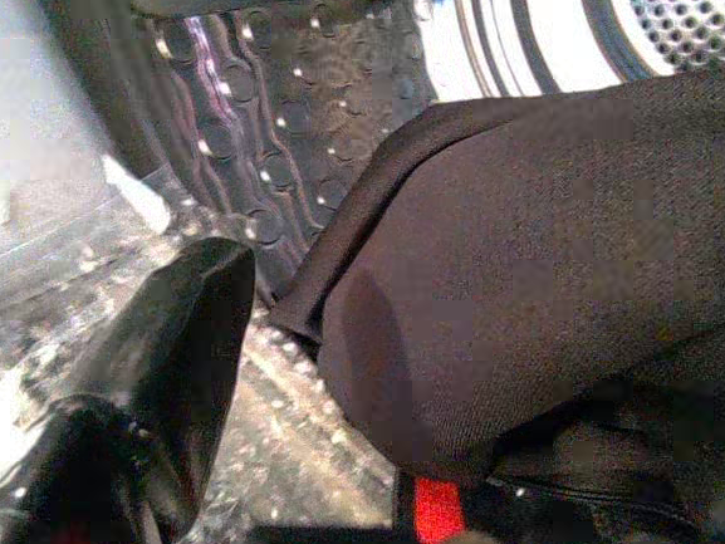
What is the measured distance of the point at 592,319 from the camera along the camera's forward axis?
8.1 centimetres

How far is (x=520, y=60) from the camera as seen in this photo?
490 millimetres

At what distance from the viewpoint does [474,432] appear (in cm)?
10.1

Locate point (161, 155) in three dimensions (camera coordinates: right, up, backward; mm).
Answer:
(-78, 45, -194)

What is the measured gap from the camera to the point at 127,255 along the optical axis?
0.530ft

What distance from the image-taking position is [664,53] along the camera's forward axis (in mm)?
475

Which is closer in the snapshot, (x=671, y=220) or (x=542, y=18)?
(x=671, y=220)

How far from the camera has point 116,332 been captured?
0.214 ft

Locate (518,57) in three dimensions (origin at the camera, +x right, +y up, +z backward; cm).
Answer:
(14.9, 20.7, -48.9)

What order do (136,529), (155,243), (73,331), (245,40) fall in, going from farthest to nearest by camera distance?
(245,40), (155,243), (73,331), (136,529)

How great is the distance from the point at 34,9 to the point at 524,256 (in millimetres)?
177

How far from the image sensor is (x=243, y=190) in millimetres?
248

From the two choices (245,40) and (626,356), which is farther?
(245,40)

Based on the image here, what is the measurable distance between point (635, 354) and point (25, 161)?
17.9cm

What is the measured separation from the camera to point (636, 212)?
7.9 centimetres

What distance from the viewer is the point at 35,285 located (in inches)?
5.55

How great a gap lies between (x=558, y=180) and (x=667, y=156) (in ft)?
0.055

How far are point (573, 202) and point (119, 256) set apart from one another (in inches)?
5.35

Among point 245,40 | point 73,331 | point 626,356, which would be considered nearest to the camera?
point 626,356

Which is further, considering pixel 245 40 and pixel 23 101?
pixel 245 40

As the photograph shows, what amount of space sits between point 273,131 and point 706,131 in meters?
0.250

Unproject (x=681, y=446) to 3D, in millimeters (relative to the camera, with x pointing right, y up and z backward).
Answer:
(53, -29, -84)

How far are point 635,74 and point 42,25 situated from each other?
1.634 feet
